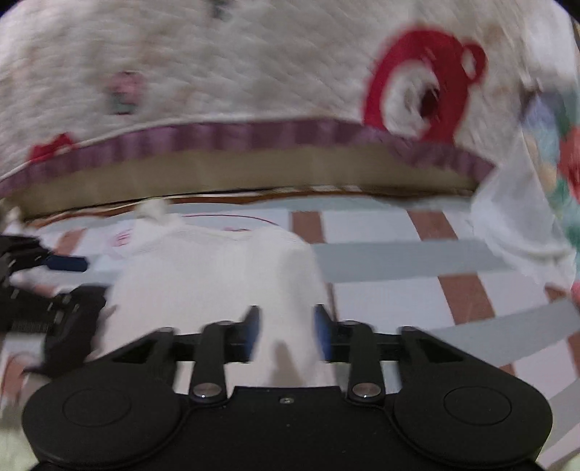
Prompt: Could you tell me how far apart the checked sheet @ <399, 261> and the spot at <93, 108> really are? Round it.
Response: Approx. 0.50 metres

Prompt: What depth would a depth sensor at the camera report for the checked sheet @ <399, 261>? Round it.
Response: Approx. 0.32 metres

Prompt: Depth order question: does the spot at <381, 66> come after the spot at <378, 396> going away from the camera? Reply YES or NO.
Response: YES

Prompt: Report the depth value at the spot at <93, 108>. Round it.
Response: Approx. 0.30 metres

